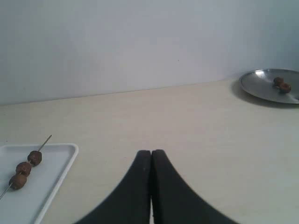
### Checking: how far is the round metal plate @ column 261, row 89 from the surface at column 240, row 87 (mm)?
53 mm

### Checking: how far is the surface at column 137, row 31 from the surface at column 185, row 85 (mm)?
213 mm

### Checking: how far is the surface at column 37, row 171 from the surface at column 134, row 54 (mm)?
378 mm

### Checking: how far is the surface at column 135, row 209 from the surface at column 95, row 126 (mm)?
490 mm

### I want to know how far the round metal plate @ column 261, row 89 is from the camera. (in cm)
61.1 cm

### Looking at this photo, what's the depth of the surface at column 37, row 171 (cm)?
41.9 cm

